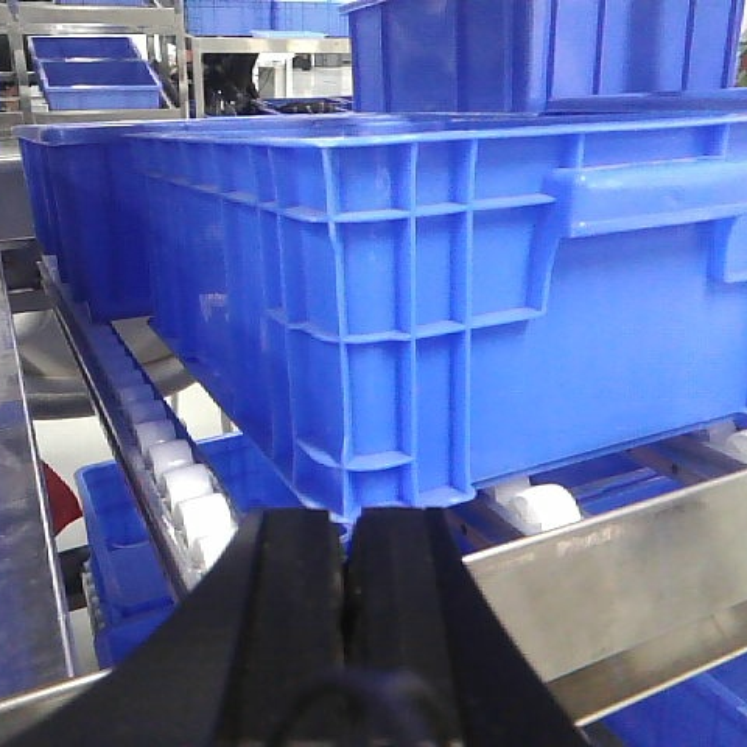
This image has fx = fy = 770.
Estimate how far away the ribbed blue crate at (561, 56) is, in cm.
90.3
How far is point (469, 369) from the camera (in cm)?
32.6
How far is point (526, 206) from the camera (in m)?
0.32
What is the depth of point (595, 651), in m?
0.31
